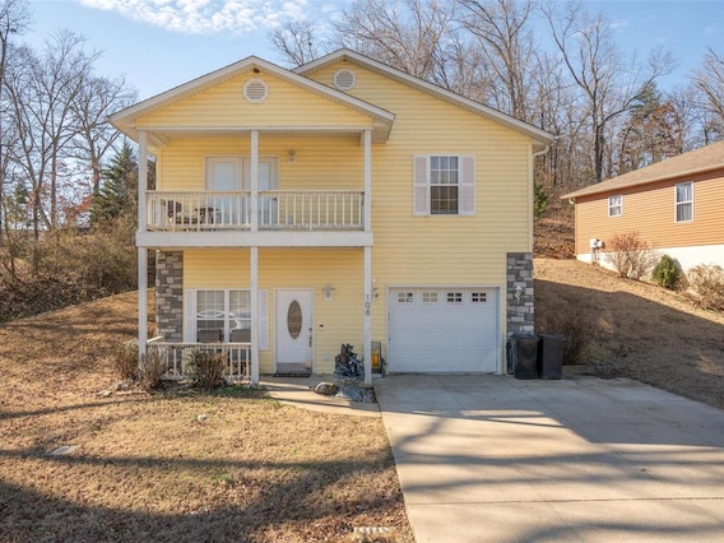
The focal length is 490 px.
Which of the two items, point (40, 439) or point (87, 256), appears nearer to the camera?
point (40, 439)

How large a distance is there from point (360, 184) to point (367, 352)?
3849 mm

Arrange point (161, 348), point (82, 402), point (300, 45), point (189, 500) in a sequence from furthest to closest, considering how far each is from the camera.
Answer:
1. point (300, 45)
2. point (161, 348)
3. point (82, 402)
4. point (189, 500)

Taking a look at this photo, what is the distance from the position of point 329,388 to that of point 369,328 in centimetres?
151

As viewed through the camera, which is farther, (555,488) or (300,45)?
(300,45)

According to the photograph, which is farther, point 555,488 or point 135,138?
point 135,138

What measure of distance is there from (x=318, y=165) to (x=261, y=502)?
7948 mm

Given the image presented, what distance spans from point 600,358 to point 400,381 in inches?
211

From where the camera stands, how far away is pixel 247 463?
221 inches

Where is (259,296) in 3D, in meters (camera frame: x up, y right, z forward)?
(-0.55, -2.30, 10.96)

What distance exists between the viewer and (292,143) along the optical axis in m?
11.0

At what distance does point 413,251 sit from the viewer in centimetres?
1125

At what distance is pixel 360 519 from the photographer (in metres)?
4.43

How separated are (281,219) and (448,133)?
432cm

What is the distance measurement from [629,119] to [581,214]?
1593 centimetres

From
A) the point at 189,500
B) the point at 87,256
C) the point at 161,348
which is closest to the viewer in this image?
the point at 189,500

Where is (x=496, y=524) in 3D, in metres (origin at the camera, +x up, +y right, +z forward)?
(-2.22, 1.18, 4.33)

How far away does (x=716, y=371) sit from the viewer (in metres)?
11.0

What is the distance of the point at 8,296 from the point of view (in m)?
15.7

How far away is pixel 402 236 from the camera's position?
11245mm

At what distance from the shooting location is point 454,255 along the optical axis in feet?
37.0

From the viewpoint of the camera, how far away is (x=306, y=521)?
4.37 metres

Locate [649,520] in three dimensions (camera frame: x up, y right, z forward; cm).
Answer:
(-222, 256, 442)
